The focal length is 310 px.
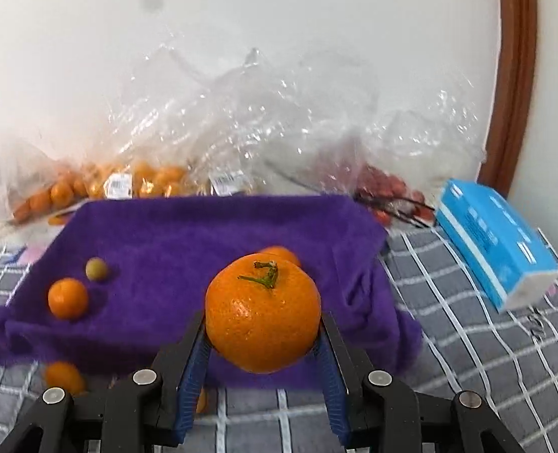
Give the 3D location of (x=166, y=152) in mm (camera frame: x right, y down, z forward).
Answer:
(-156, -106, 406)

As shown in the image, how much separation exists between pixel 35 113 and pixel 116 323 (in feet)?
1.53

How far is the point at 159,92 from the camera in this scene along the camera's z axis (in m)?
0.37

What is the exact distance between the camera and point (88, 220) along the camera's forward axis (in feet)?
1.06

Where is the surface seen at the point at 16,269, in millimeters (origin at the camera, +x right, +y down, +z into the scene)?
(-324, 49, 279)

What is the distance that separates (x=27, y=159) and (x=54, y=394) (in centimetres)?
42.6

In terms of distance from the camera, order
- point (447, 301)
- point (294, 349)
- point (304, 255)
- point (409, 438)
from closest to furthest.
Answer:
point (409, 438) < point (294, 349) < point (447, 301) < point (304, 255)

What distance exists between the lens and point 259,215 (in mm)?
355

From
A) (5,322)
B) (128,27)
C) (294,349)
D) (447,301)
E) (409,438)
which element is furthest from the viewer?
(128,27)

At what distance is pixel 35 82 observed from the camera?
38.5cm

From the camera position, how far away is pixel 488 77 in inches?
16.87

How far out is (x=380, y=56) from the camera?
42.0 centimetres

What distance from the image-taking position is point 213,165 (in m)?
0.38

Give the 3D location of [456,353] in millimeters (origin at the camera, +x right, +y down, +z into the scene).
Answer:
(146, 100, 206)

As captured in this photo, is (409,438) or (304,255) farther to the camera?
(304,255)

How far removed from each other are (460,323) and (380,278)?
8.8cm

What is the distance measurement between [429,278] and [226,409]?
0.741 feet

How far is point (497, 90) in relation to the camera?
434 mm

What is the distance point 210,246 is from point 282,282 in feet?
0.76

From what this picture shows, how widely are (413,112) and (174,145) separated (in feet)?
1.21

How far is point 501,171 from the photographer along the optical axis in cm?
48.4

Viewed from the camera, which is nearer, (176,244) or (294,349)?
(294,349)

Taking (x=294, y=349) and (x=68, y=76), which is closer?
(x=294, y=349)
